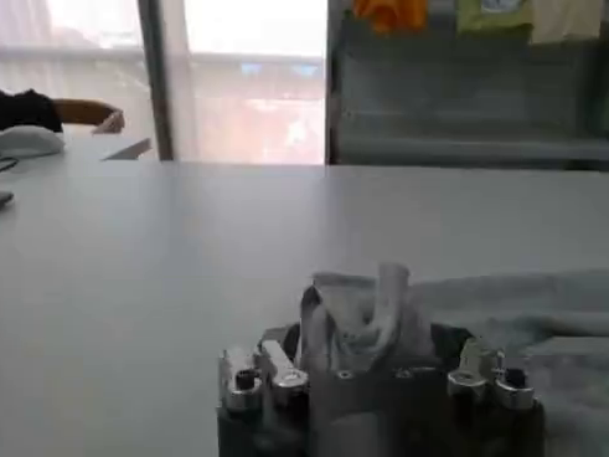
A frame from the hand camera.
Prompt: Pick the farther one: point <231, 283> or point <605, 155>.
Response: Farther: point <605, 155>

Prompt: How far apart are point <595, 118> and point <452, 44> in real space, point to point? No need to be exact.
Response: Roughly 0.6 m in a straight line.

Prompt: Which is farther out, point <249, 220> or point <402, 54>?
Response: Point <402, 54>, by depth.

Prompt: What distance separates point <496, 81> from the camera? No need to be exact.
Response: It's about 1.4 m away.

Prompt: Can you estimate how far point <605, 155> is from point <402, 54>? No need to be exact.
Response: My estimate is 0.7 m.

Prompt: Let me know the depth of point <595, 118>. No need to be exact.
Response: Roughly 1.4 m.

